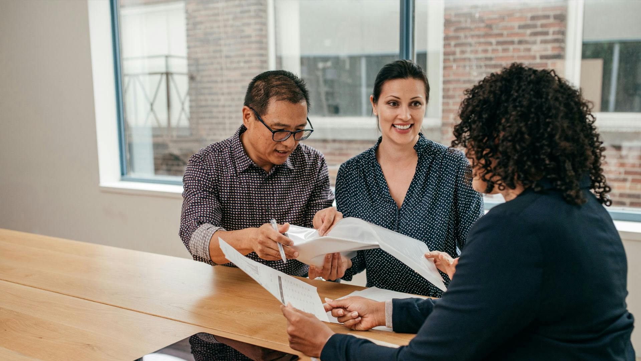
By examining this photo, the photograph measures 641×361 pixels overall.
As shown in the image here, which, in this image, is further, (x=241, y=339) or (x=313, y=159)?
(x=313, y=159)

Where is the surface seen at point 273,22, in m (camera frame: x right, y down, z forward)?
(-0.34, -1.16, 3.61)

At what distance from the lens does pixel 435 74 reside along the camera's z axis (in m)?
3.04

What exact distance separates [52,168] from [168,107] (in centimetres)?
112

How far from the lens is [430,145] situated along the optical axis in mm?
1946

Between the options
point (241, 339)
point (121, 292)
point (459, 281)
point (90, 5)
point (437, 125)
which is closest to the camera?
point (459, 281)

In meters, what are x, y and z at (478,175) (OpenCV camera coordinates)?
(0.30, -0.01, 0.94)

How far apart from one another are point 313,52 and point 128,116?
5.68ft

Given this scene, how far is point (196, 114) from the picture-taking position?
12.9 feet

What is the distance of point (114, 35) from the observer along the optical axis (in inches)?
156

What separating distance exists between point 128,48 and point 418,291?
332 centimetres

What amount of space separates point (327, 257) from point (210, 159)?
64cm

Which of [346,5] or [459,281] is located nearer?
[459,281]

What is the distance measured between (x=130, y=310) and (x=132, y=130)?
9.70 feet

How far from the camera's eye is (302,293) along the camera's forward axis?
54.2 inches

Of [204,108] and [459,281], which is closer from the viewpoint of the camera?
[459,281]

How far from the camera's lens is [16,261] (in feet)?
6.63

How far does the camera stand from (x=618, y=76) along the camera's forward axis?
2.60 m

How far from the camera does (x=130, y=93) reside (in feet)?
13.5

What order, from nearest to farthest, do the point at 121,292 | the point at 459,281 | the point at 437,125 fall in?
the point at 459,281, the point at 121,292, the point at 437,125

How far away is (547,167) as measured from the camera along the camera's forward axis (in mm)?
839

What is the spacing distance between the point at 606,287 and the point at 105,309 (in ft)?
4.35

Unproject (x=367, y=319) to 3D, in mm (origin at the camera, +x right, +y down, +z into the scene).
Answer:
(124, 365, 1292)
